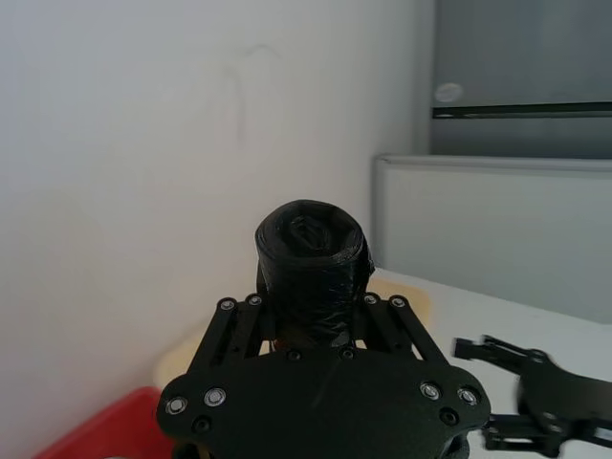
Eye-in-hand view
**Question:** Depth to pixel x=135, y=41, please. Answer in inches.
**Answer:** ~15.2 in

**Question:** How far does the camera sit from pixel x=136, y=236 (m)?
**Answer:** ~0.436 m

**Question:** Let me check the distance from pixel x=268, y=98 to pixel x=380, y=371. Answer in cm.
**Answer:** ~48.5 cm

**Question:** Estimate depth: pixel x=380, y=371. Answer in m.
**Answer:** ~0.124 m

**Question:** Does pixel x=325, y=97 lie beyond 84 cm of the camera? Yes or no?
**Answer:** no

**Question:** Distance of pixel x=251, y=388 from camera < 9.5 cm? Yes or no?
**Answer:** no

